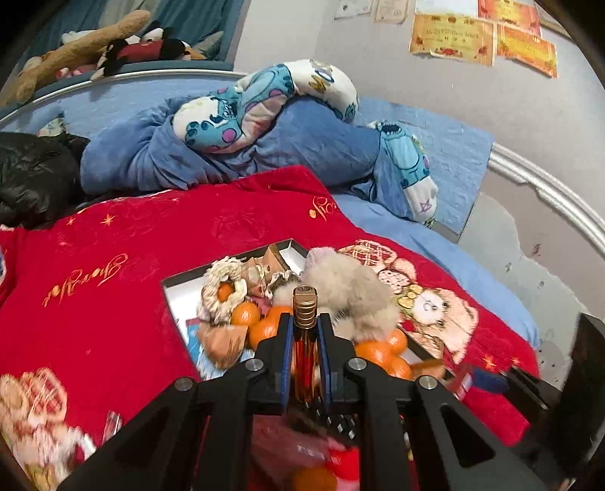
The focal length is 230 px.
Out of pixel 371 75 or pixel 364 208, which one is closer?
pixel 364 208

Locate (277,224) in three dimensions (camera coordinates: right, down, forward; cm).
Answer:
(-5.1, -6.9, 45.9)

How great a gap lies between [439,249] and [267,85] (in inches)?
24.43

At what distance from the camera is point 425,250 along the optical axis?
49.5 cm

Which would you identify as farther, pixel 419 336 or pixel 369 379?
pixel 419 336

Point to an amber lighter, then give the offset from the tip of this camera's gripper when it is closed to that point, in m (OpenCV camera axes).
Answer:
(304, 340), offset (0.001, 0.006, -0.019)

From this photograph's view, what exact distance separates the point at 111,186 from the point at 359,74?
1.111 metres

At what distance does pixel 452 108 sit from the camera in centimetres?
56.9

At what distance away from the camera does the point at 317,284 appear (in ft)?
0.675

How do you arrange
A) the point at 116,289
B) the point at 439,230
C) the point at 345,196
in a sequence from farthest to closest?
the point at 439,230, the point at 345,196, the point at 116,289

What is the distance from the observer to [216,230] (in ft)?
1.366

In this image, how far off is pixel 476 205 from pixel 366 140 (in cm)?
43.8

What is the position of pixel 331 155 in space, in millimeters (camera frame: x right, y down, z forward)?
(77, -278, 572)

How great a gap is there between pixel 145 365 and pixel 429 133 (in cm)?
100.3

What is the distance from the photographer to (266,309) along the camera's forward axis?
25.1cm

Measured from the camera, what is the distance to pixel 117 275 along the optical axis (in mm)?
284

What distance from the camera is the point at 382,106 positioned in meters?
0.792

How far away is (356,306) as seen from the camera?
197 millimetres

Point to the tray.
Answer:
(171,284)
